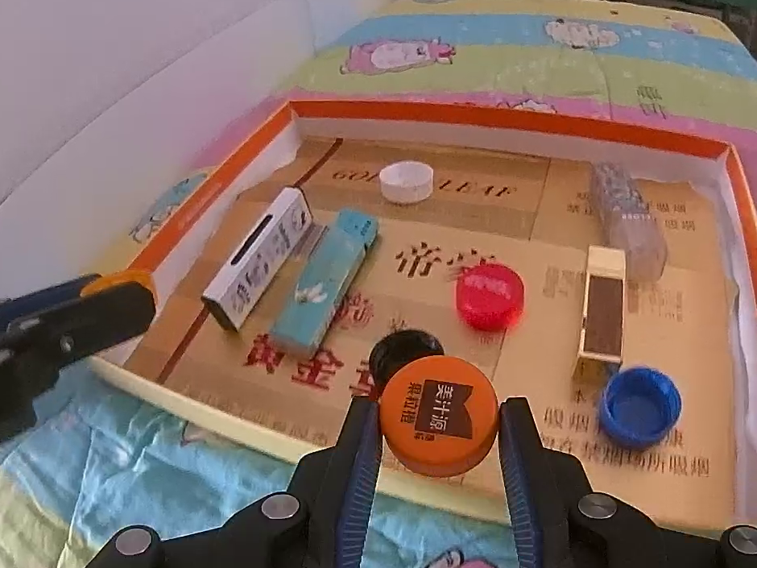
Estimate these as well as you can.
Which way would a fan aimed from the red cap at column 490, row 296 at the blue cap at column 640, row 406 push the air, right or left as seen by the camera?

right

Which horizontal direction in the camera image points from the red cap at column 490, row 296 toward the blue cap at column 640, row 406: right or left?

right

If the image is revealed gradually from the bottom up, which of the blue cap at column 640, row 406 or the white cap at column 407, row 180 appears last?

the white cap

